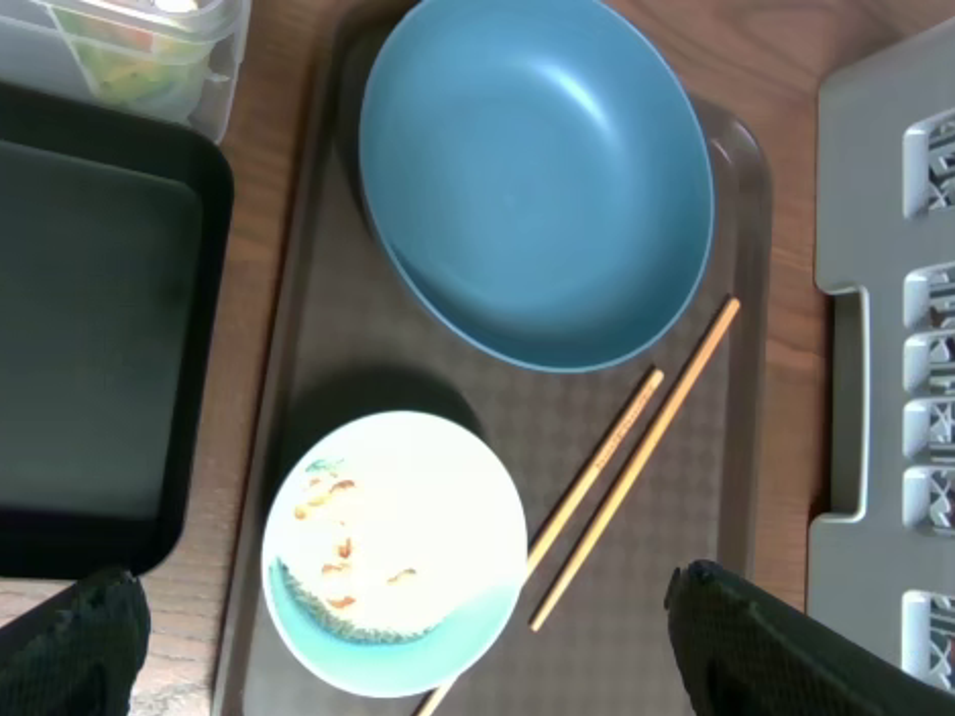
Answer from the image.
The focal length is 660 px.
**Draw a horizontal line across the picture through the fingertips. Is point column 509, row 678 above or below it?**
Below

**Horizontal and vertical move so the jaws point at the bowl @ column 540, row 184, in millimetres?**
78mm to the right, 1mm up

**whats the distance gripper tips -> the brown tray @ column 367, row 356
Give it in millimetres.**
Approximately 243mm

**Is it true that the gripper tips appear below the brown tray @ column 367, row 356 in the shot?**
Yes

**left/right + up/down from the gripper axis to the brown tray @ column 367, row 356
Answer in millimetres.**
18mm to the left, 70mm down

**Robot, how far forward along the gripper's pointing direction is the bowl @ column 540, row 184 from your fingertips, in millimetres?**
Approximately 312mm

